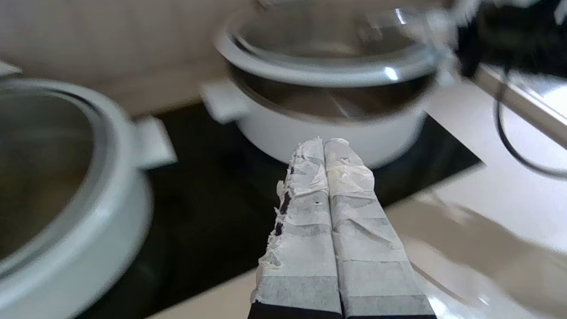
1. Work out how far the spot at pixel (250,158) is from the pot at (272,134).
About 3.3 inches.
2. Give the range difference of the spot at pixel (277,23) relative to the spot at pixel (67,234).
About 11.9 inches.
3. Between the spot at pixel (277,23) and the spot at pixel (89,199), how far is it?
About 17.3 inches.
